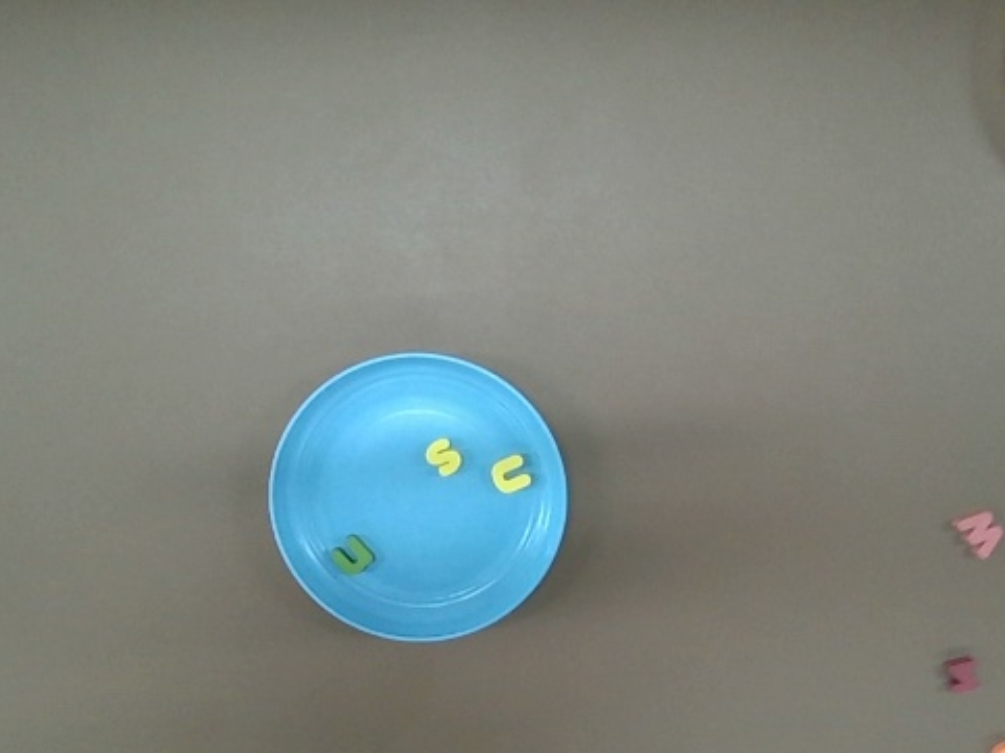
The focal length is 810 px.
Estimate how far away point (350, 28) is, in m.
0.506
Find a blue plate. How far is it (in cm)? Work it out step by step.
Pixel: (419, 412)
Edges: (269, 498), (569, 498)
Size in pixels = 569 − 269 = 300 px
Physical size ≈ 20.0 cm
Distance = focal length × physical size ÷ size in pixels = 810 × 20.0 ÷ 300 = 54.0 cm
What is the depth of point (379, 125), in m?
0.517
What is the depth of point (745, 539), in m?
0.579
